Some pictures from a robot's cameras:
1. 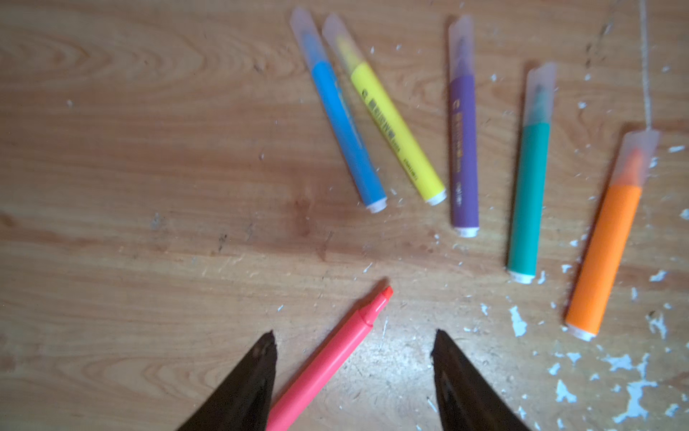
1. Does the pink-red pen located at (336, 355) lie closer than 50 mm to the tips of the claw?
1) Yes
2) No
2)
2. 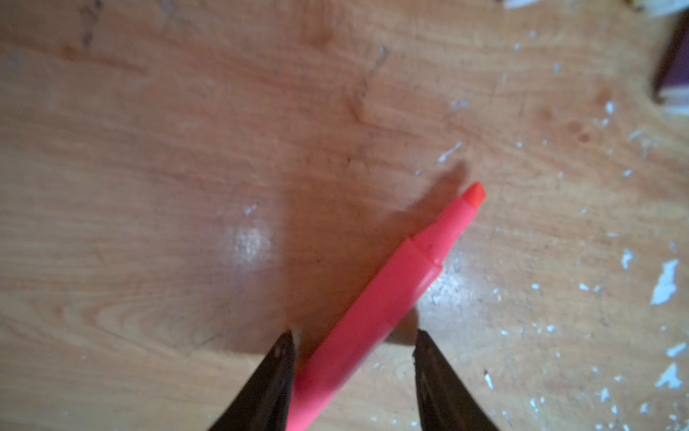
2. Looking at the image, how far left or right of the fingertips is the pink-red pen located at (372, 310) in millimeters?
8 mm right
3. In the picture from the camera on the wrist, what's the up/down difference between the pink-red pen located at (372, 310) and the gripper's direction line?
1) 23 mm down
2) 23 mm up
2)
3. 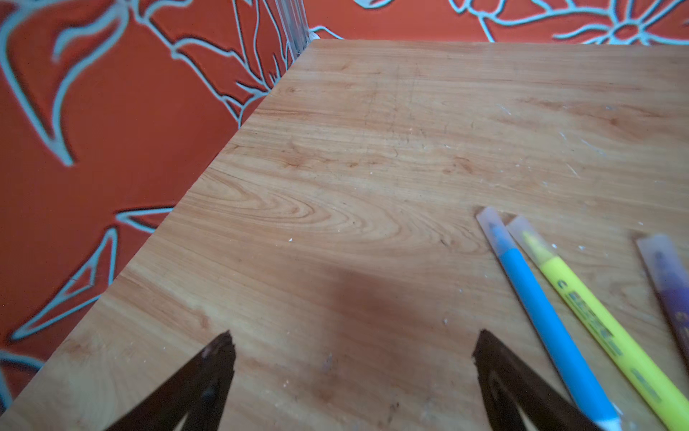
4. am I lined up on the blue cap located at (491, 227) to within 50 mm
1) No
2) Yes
1)
